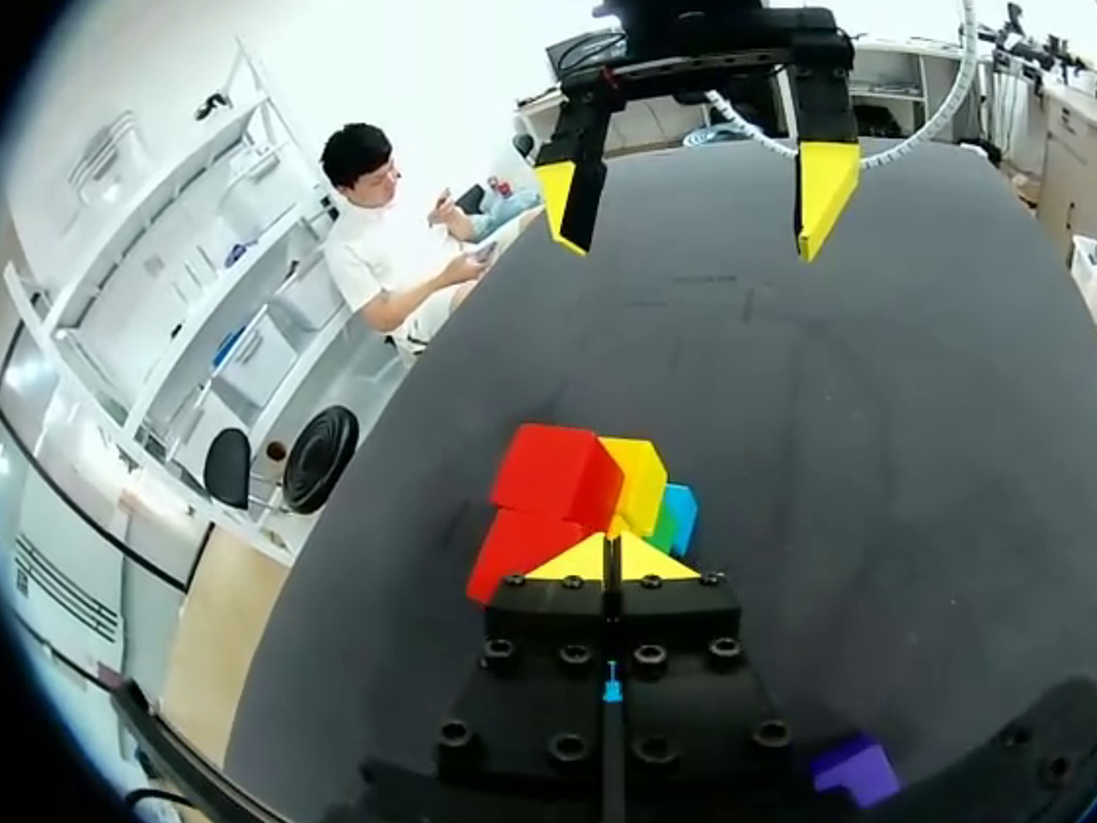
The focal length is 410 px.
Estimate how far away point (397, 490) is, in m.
0.313
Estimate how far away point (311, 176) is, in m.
1.069
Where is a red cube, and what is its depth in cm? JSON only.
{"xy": [559, 474], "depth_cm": 12.2}
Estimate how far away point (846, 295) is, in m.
0.280
